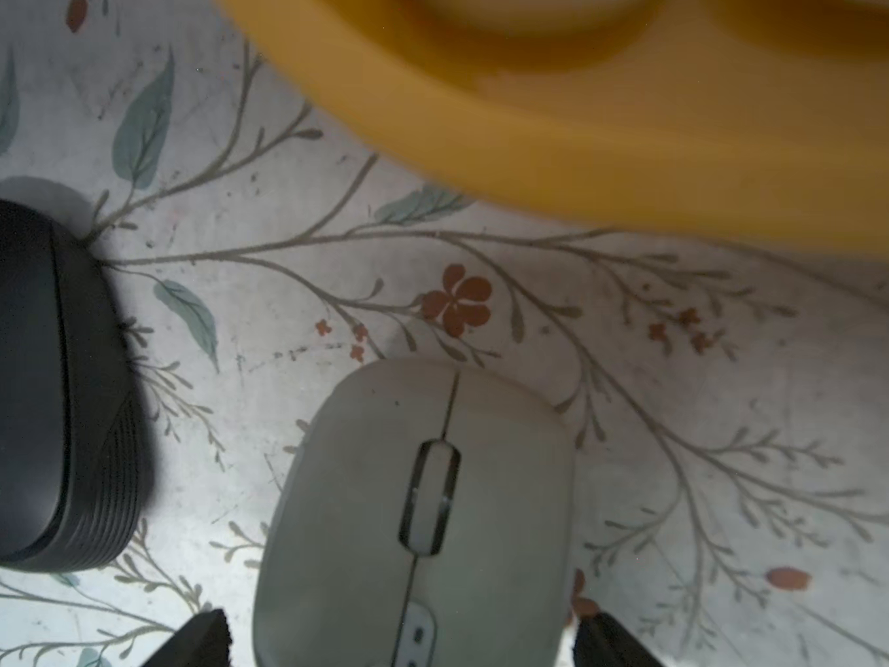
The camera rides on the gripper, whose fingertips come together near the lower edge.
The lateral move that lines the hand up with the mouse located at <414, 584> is 1 mm right.
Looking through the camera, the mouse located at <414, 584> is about 81 mm away.
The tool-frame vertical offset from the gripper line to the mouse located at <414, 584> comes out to 21 mm up.
